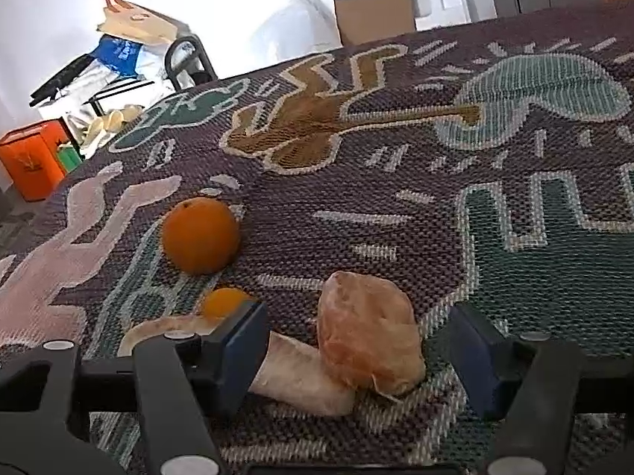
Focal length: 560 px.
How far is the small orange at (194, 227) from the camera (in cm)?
28.7
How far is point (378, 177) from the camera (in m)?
0.302
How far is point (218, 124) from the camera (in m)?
0.436
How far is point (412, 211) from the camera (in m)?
0.265
